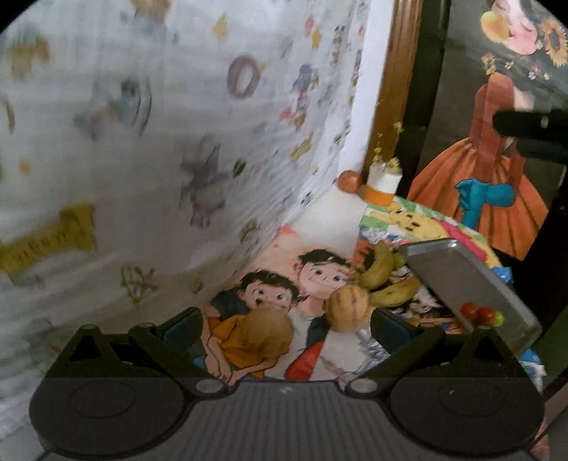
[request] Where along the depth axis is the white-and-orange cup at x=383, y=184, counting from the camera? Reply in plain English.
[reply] The white-and-orange cup at x=383, y=184 sits about 0.587 m away.
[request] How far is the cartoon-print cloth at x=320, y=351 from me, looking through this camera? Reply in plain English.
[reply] About 0.250 m.
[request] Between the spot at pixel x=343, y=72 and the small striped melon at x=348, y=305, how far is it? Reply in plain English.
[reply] Around 0.377 m, point to point.
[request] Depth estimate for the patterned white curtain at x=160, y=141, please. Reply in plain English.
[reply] 0.127 m from the camera.
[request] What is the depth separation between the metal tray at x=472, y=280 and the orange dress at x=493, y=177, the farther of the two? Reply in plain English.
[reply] The orange dress at x=493, y=177 sits 0.281 m further back.
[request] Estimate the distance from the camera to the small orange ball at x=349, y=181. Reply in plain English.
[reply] Around 0.645 m.
